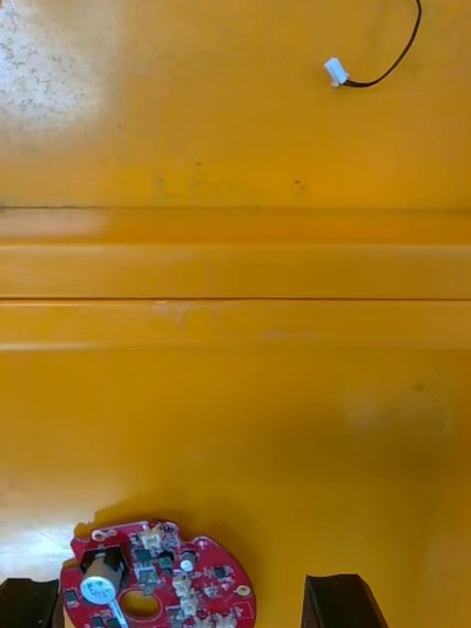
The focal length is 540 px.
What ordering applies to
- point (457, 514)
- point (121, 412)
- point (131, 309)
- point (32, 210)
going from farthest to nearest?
point (457, 514)
point (121, 412)
point (32, 210)
point (131, 309)

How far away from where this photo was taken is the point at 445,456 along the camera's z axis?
0.25m

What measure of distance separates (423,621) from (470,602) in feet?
0.08

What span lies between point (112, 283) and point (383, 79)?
0.13m

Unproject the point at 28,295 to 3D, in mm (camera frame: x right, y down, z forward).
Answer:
(-57, -5, 145)

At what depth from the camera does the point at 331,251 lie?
0.498ft

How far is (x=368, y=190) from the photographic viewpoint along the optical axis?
21.2 centimetres

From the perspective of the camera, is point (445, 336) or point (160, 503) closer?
point (445, 336)

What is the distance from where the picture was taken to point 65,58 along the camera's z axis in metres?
0.19

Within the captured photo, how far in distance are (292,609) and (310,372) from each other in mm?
127

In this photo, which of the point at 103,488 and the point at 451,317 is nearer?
the point at 451,317

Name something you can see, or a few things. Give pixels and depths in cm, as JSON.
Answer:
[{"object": "round red circuit board", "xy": [157, 606], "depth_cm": 24.5}]

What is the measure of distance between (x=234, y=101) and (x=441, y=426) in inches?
6.43

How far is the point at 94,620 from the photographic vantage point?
24.4 centimetres

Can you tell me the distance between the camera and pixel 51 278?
0.474ft

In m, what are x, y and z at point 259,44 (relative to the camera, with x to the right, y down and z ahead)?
(0.008, -0.094, 0.194)

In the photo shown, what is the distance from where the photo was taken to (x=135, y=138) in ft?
0.65

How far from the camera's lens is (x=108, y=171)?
0.20 meters
